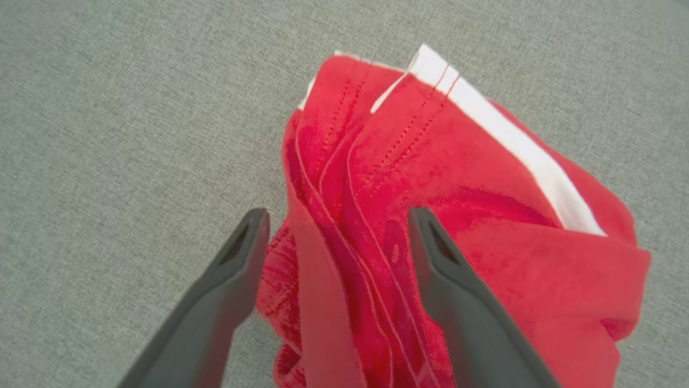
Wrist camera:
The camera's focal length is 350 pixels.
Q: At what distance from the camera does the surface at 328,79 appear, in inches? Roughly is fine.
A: 6
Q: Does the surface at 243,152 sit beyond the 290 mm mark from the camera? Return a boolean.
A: false
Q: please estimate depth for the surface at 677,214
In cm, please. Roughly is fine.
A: 20
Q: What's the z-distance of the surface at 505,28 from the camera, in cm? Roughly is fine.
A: 21
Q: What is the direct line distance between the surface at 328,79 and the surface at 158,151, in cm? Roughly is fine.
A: 10
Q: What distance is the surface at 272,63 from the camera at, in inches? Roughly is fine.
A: 7
